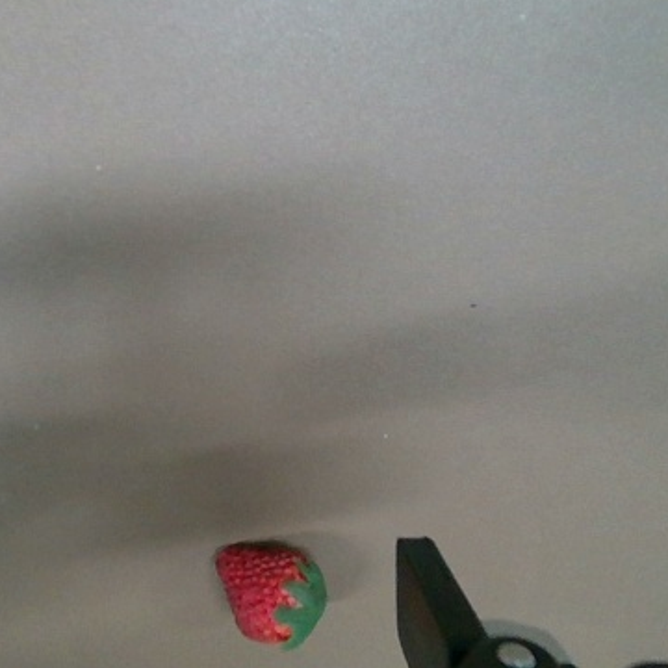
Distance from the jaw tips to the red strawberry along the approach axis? 64 millimetres.
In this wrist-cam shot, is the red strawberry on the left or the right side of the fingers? Right.
